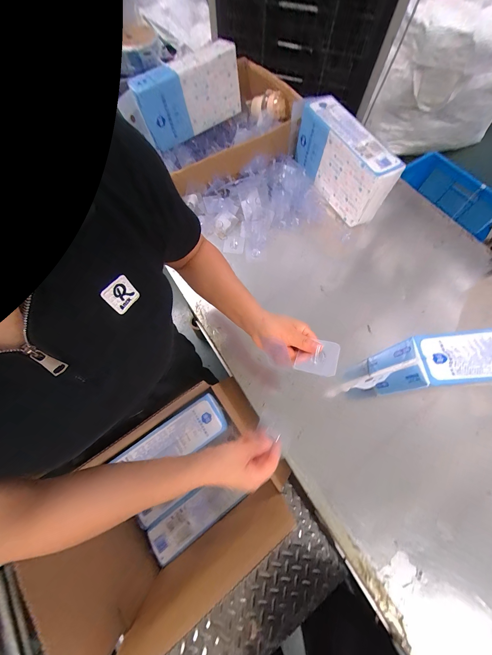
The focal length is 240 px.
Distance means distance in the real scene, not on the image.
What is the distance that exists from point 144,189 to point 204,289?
17.5 centimetres

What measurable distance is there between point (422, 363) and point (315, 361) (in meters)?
0.209

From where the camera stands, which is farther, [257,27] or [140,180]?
[257,27]

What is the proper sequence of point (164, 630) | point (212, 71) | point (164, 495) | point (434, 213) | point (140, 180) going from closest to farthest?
point (140, 180) → point (164, 495) → point (164, 630) → point (212, 71) → point (434, 213)

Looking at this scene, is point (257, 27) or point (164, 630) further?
point (257, 27)

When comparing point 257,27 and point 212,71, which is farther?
point 257,27

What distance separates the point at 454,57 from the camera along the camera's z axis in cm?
129.0

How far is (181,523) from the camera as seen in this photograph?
0.587m

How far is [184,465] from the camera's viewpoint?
332 millimetres

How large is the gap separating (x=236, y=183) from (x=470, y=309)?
81.3 centimetres

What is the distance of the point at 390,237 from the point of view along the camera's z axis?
95.4cm

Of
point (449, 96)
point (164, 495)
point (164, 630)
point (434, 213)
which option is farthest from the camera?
point (449, 96)

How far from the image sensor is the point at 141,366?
339 millimetres

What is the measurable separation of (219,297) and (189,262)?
0.261 feet

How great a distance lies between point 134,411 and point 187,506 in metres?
0.369

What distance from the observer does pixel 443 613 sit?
15.91 inches

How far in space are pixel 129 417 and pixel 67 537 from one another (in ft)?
0.480

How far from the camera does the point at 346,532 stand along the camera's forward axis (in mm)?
438

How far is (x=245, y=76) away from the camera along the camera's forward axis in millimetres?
793

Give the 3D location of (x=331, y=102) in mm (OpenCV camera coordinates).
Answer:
(224, -587, 619)

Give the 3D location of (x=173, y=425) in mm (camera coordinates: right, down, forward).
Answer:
(-157, 212, 516)

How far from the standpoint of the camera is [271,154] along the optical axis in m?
0.707

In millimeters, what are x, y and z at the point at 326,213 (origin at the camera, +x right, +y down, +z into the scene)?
(237, -336, 699)
